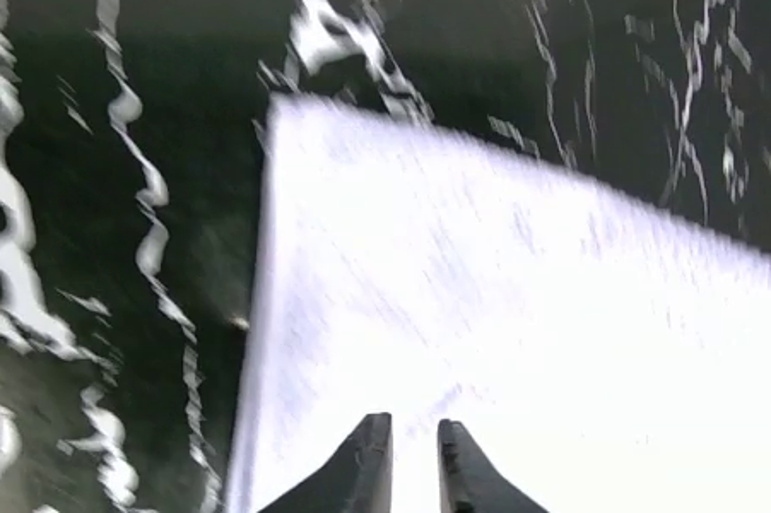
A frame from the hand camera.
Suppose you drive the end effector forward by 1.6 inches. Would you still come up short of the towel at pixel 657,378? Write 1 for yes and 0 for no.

1

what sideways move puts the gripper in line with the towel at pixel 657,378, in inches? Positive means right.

3.5

